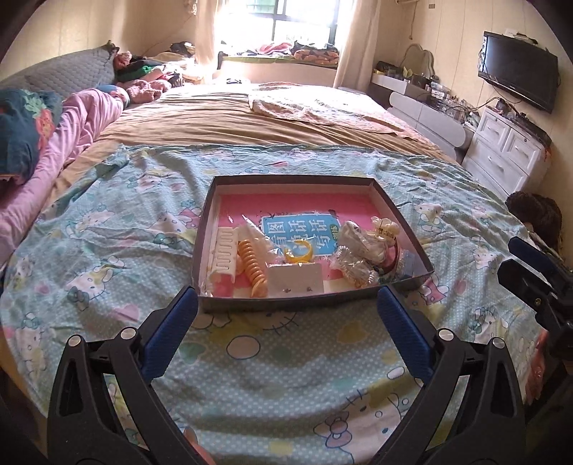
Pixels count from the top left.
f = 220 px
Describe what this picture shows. A shallow tray holding assorted small items sits on a bed with a patterned sheet, with black gripper fingers in front and a bedroom behind.
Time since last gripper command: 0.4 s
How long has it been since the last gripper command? 0.4 s
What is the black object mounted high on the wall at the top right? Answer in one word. Television
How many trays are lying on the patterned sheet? There is one tray.
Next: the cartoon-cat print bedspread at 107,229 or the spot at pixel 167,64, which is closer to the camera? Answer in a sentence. The cartoon-cat print bedspread at 107,229 is in front.
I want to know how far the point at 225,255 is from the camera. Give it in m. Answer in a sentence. Its depth is about 0.241 m.
